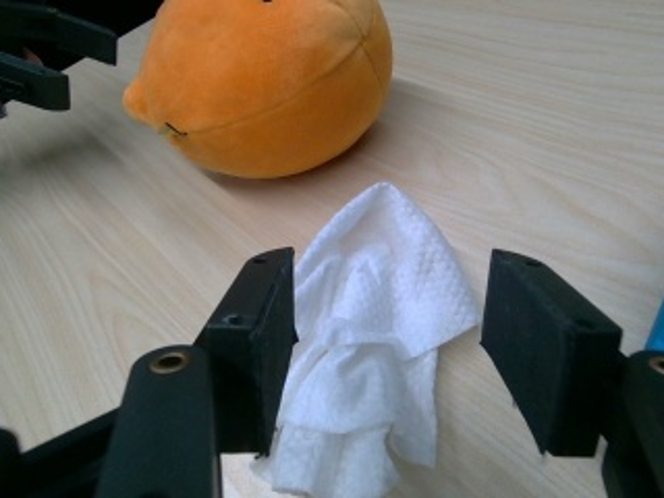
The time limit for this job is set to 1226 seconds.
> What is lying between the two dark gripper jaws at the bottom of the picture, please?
A crumpled white cloth or wipe.
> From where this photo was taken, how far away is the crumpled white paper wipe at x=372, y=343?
15.5 cm
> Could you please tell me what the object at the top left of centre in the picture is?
It is a rounded orange plush toy.
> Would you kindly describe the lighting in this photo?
The lighting is soft and fairly even, with only gentle shadows.
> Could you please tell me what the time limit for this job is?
1226 seconds.
